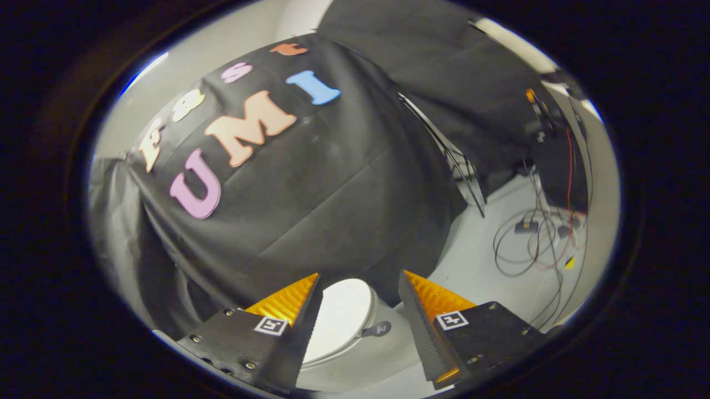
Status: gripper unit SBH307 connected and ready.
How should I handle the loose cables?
Gently, without pulling or snagging them.
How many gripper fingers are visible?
There are two gripper fingers.
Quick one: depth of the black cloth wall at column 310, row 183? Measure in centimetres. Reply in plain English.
I'd estimate 76.3 centimetres.
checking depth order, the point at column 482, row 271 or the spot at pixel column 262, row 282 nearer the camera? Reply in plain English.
the point at column 482, row 271
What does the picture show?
A fisheye view past two gripper fingers shows a pale round object in front of a black cloth with colourful letters on it, with loose cables to the right.
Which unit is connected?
The connected unit is SBH307.
